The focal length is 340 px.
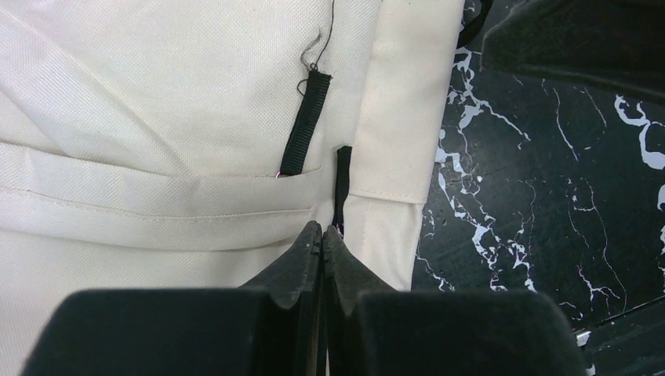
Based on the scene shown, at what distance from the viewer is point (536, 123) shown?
0.232 metres

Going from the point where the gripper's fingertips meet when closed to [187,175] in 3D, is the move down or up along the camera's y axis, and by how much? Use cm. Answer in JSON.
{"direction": "up", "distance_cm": 2.5}

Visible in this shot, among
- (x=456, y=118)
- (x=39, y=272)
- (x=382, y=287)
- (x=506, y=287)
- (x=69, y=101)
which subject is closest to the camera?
(x=382, y=287)

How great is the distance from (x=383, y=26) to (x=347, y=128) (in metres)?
0.056

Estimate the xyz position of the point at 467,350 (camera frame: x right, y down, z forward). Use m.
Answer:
(0.013, 0.014, 0.030)

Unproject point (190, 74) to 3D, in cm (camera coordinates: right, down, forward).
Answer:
(-5.8, -5.0, 14.3)

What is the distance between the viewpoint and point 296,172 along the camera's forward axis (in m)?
0.157

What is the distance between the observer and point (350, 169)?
193 mm

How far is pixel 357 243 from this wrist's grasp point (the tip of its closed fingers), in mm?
64

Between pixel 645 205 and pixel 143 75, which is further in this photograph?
pixel 645 205

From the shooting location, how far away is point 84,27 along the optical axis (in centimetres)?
13.9

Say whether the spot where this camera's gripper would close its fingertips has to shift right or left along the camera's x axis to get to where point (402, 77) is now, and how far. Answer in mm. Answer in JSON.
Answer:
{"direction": "right", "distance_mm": 44}

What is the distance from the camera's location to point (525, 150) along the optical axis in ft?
0.771

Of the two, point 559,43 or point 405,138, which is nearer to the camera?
point 559,43

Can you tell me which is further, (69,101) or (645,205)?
(645,205)

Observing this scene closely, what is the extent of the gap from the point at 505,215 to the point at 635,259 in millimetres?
111

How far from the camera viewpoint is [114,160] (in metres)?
0.146

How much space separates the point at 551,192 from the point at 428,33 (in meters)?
0.151

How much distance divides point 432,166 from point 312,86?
0.091 m

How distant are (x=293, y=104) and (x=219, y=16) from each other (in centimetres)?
4.7

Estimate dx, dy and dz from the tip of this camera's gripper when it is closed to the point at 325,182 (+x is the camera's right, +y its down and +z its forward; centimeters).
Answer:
(0.2, -2.2, 3.4)

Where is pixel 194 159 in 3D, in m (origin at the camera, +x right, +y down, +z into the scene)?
(-0.058, -0.014, 0.148)

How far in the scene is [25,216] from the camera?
0.496 feet

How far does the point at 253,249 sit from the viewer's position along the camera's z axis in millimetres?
171

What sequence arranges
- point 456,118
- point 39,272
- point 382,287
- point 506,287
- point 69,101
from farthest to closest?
point 506,287 → point 456,118 → point 39,272 → point 69,101 → point 382,287

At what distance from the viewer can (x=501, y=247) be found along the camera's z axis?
0.807 feet

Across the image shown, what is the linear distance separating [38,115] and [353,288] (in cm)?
15.3
